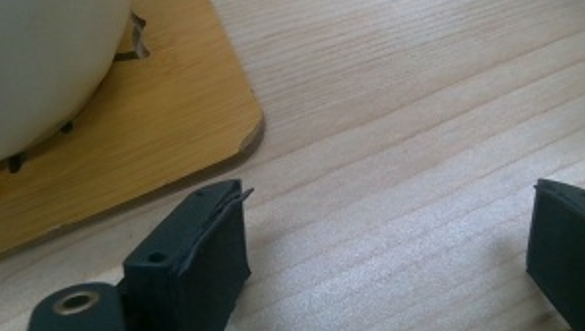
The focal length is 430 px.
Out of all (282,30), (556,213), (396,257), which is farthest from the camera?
(282,30)

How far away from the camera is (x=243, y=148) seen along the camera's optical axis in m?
0.12

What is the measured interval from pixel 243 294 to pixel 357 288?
2.8 centimetres

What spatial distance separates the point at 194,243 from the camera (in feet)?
0.23

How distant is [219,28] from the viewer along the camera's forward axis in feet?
0.47

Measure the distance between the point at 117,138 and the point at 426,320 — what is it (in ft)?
0.32

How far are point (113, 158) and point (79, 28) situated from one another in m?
0.04

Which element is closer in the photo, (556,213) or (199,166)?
(556,213)

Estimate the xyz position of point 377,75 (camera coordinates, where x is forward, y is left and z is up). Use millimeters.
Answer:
(132, -27, 28)

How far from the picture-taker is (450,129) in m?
0.12

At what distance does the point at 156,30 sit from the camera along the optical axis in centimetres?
14.7

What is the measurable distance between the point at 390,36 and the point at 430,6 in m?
0.02

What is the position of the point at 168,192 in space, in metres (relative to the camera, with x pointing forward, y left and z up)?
(0.122, 0.033, -0.007)

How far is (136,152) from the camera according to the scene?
12.5 cm

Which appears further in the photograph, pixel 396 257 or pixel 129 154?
pixel 129 154

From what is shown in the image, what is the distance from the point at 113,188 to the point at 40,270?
2.7cm

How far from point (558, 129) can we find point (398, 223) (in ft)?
0.18

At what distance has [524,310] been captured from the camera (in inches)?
3.70

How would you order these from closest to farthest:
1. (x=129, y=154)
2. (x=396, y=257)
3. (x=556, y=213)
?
(x=556, y=213) < (x=396, y=257) < (x=129, y=154)

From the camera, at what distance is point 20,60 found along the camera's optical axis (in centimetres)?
9.1

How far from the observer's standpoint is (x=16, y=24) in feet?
0.28

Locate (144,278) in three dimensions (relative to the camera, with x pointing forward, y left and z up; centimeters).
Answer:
(6.5, 2.1, -1.7)

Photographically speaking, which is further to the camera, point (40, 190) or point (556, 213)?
point (40, 190)
